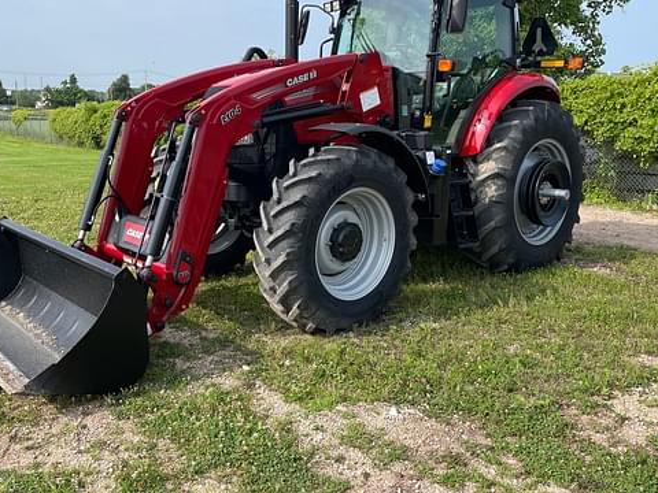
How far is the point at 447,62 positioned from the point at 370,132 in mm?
1139

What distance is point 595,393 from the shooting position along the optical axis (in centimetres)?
386

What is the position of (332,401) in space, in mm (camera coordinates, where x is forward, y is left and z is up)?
(3671, -16, -800)

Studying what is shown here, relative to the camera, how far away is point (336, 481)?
9.84 ft

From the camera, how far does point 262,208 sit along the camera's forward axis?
4.39 metres

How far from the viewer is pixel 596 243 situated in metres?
7.91

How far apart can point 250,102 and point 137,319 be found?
5.22 feet

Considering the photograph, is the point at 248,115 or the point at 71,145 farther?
the point at 71,145

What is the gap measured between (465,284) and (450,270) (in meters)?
0.46

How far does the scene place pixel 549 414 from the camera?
3.59m

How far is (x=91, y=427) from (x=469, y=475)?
5.79 ft

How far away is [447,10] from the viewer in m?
5.42

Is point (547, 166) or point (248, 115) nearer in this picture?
point (248, 115)

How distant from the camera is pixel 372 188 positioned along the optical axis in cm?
472

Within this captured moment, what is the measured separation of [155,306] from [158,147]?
67.1 inches

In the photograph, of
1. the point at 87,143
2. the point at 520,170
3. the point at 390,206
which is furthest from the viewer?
the point at 87,143

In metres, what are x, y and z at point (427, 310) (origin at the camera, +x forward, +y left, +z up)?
(5.16, -0.71, -0.46)

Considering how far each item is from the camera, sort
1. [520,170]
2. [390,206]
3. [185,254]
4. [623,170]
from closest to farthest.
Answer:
1. [185,254]
2. [390,206]
3. [520,170]
4. [623,170]

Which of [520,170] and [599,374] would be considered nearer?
[599,374]

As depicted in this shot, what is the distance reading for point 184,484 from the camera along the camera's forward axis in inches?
116

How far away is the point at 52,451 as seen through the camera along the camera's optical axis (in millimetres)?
3171

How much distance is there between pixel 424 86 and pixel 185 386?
122 inches

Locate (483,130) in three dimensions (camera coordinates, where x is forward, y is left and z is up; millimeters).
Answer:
(5776, -1255, 946)
